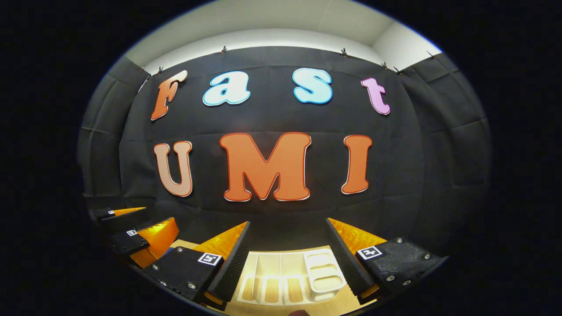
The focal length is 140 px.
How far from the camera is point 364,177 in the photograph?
21.86 inches

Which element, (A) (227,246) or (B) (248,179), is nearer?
(A) (227,246)

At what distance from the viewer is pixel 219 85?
513 mm

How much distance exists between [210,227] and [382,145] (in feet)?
3.190

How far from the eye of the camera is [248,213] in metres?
0.559

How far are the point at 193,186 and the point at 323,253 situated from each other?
24.16 inches

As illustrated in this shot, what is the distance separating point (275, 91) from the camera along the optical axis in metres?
0.538

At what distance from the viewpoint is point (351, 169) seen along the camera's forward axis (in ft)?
1.802

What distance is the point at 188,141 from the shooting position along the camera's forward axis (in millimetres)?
523

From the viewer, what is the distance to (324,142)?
0.541 metres

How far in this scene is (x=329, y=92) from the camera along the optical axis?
0.548m

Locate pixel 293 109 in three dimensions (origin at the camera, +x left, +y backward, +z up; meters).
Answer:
(-0.047, -0.540, 0.241)

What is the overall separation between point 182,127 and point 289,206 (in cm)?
63.4

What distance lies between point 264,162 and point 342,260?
0.479 meters

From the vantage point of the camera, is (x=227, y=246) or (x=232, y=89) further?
(x=232, y=89)

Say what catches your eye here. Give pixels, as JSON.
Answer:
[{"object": "white bookshelf", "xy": [285, 276]}]

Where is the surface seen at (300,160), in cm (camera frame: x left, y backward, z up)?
(-6.9, -53.3, 0.3)
